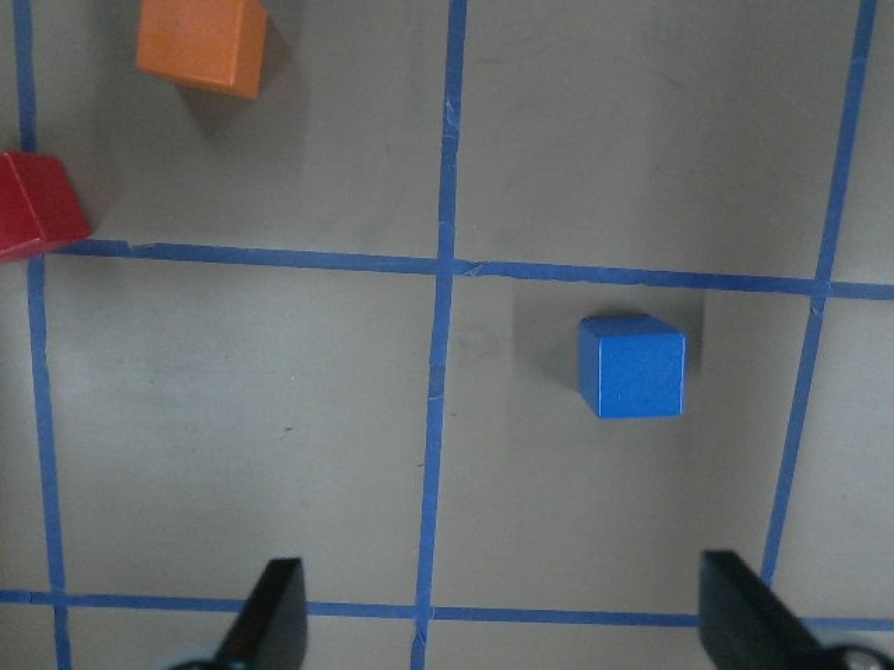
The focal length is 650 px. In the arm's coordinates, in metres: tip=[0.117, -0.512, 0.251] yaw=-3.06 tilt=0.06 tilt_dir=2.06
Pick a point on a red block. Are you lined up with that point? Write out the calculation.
Red block: at (42, 217)
Where the gripper would land: (460, 367)
Offset right in the image ≈ -0.220 m
Offset up in the image ≈ 0.097 m
Image right, in the arm's axes = (cos(yaw), sin(yaw)) = (cos(-3.06), sin(-3.06)) = (-0.997, -0.082)
Image up, in the arm's axes = (-sin(yaw), cos(yaw)) = (0.082, -0.997)
Move = offset right * image right + offset up * image up = -0.220 * (-0.997, -0.082) + 0.097 * (0.082, -0.997) = (0.227, -0.079) m
Goal = tip + move = (0.117, -0.512) + (0.227, -0.079) = (0.344, -0.591) m
Distance to move = sqrt(0.227^2 + (-0.079)^2) = 0.240 m
Lined up (within 0.02 m)? 0.240 >= 0.02, so no
